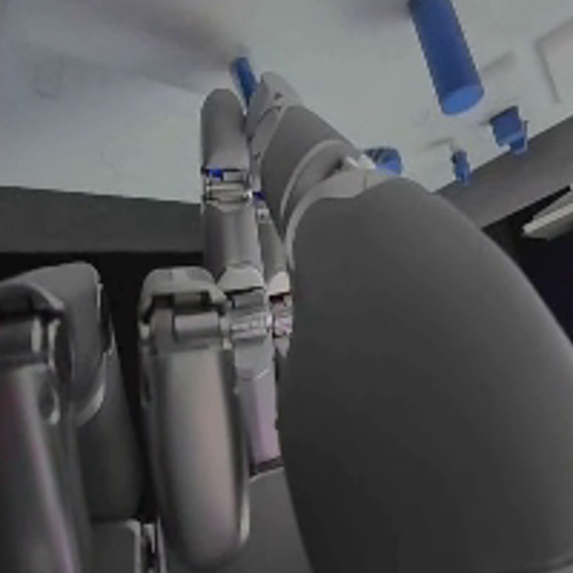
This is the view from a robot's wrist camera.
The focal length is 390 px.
**Give me the difference in range between point (24, 156) and point (402, 7), the first being farther.**
roughly 26 mm

**What is the Euclidean distance between point (525, 176) and point (95, 161)?**
roughly 497 mm

**Is point (362, 4) further away from the camera than point (95, 161)? Answer yes or no.**
no

